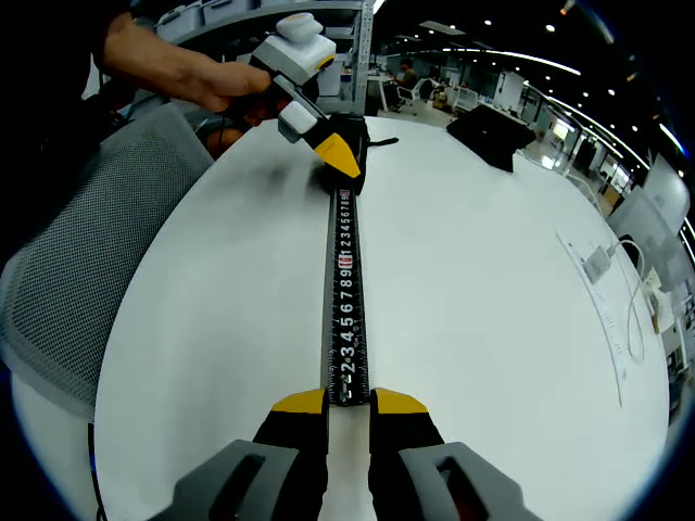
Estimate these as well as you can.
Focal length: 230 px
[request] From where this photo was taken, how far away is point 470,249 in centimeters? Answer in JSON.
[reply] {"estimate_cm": 21.6}
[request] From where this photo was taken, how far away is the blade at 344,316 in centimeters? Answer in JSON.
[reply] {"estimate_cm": 14.4}
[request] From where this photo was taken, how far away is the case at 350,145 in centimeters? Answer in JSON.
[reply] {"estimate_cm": 21.4}
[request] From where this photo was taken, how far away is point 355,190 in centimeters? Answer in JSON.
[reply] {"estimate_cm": 24.2}
